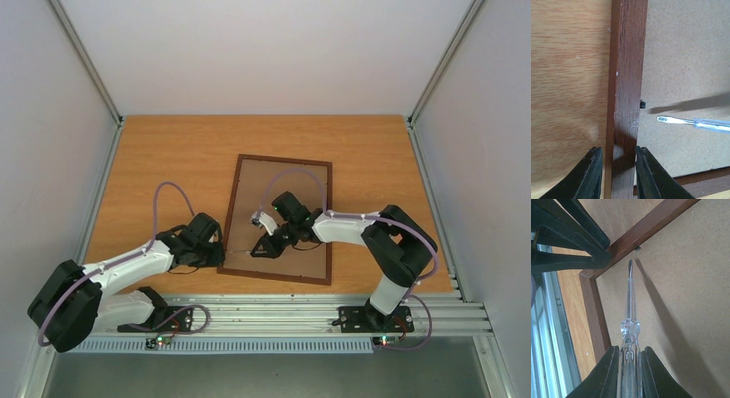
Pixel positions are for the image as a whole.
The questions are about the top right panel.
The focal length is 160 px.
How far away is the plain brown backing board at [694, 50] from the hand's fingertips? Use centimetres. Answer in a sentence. The plain brown backing board at [694, 50] is located 8.4 cm from the end effector's fingertips.
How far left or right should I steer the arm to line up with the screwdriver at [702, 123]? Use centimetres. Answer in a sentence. To line the gripper up with the screwdriver at [702, 123], it needs to move 6.0 cm right.
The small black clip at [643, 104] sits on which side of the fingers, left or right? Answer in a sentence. With the gripper as reference, the small black clip at [643, 104] sits to the right.
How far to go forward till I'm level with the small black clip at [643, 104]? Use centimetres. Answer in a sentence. The remaining forward travel before the fingers are even with the small black clip at [643, 104] is 1.9 cm.
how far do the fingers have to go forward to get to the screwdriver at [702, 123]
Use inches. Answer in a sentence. Counting only the direction the gripper points, the screwdriver at [702, 123] is ahead of the jaw tips by 1.1 in.
